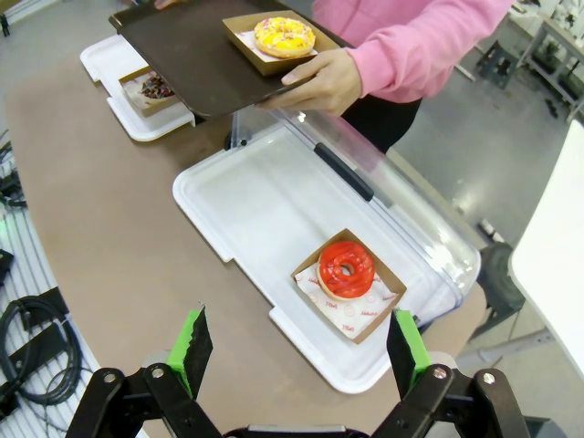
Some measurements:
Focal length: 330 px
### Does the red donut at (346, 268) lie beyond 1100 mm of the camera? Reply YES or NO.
NO

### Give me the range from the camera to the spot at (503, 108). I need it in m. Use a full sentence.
The depth of the spot at (503, 108) is 2.588 m.

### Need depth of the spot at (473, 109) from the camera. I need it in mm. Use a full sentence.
The camera is separated from the spot at (473, 109) by 2439 mm.

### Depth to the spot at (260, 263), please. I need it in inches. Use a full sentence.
The z-distance from the camera to the spot at (260, 263) is 20.1 in.

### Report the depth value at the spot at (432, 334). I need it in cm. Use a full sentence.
The depth of the spot at (432, 334) is 50.4 cm.

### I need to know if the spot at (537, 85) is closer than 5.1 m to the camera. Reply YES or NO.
YES

